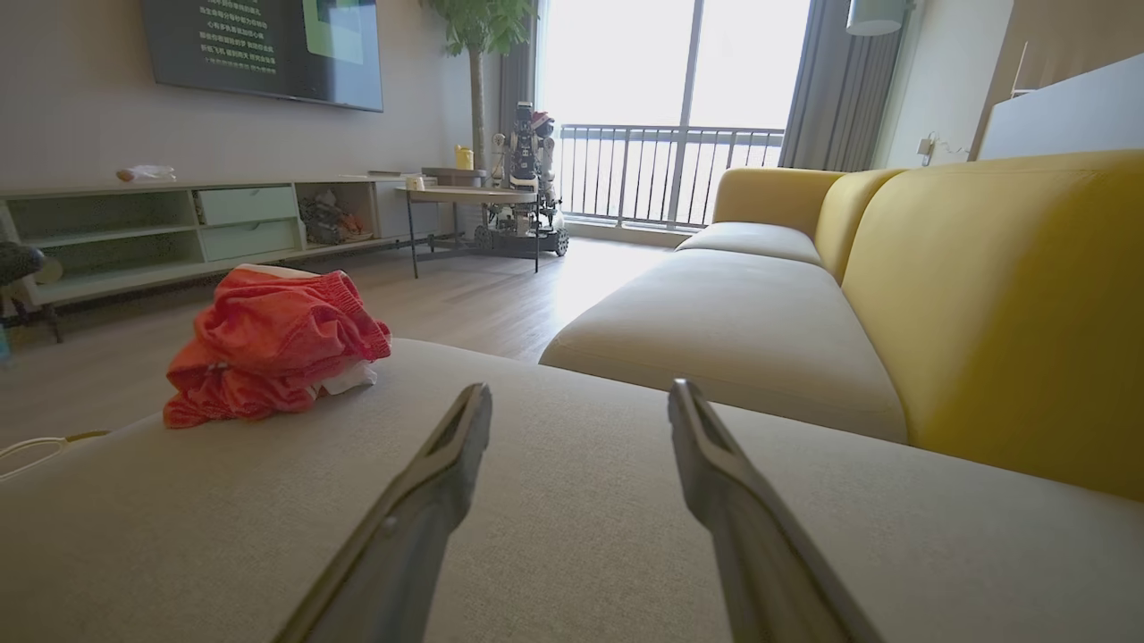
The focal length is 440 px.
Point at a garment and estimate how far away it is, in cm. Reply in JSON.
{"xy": [278, 348], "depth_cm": 37.8}
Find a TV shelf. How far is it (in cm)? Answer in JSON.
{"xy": [178, 222], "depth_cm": 178.3}
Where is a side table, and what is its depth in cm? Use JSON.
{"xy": [465, 193], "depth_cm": 236.2}
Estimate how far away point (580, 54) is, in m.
3.946
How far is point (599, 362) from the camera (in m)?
0.726
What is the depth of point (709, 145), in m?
3.736
